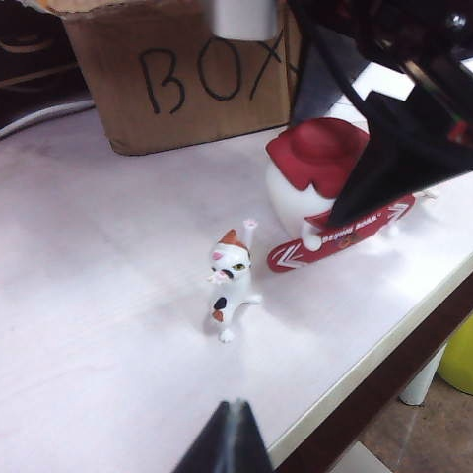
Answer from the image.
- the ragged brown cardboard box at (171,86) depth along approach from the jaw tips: 280 mm
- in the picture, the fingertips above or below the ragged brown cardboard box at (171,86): below
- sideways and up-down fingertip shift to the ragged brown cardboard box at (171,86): left 74 mm, up 17 mm
